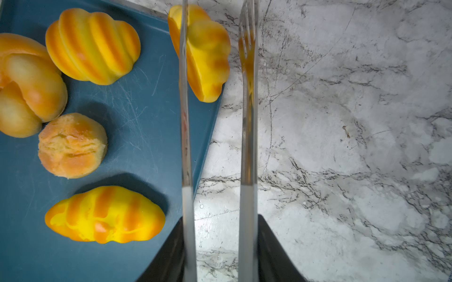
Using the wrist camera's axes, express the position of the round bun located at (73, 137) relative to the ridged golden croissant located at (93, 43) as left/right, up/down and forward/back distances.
Left by 27 millimeters, down by 86 millimeters and forward by 8 millimeters.

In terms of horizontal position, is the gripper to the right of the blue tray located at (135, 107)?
Yes.

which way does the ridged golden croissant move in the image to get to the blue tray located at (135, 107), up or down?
Down.

